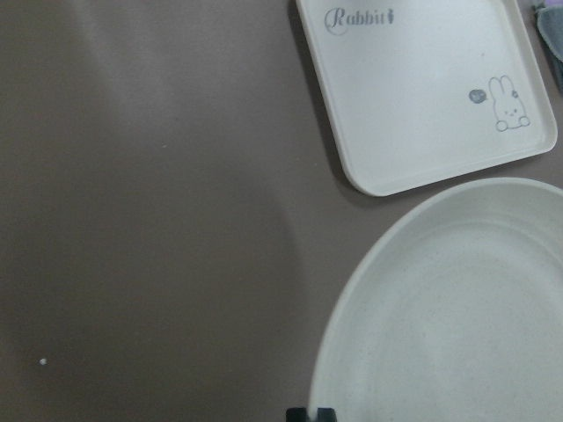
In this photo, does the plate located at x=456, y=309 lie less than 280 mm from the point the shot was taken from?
yes
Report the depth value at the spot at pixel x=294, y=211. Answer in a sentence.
The camera sees the spot at pixel x=294, y=211 at a depth of 337 mm.
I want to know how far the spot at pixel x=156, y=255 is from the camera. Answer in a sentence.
The distance from the camera to the spot at pixel x=156, y=255 comes out to 288 mm.
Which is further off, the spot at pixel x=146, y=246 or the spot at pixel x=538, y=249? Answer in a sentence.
Depth comparison of the spot at pixel x=146, y=246 and the spot at pixel x=538, y=249: the farther is the spot at pixel x=146, y=246.
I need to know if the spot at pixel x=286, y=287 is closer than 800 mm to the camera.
yes
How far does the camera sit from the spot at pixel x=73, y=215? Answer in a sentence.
From the look of it, the spot at pixel x=73, y=215 is 271 mm from the camera.
